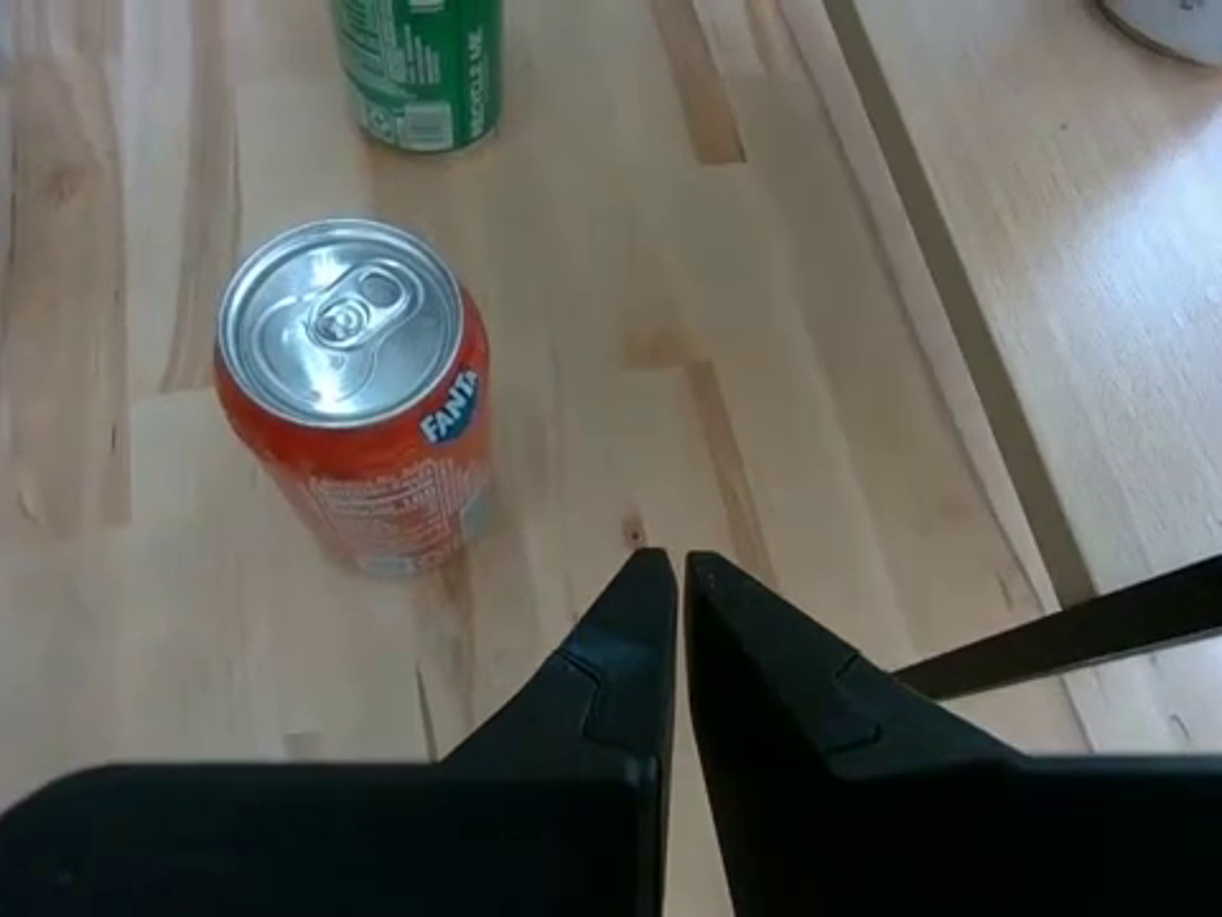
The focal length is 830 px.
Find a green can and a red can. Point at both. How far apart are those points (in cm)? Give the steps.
Green can: pixel (421, 47), depth ≈ 29.5 cm
Red can: pixel (352, 368), depth ≈ 18.5 cm
Offset across the image ≈ 12.7 cm
Depth offset = 29.5 − 18.5 = 11.0 cm
Total distance = √(offset across the image² + depth offset²) = √(12.7² + 11.0²) = 16.8 cm
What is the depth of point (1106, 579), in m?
0.161
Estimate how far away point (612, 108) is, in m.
0.379
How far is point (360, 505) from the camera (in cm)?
20.7
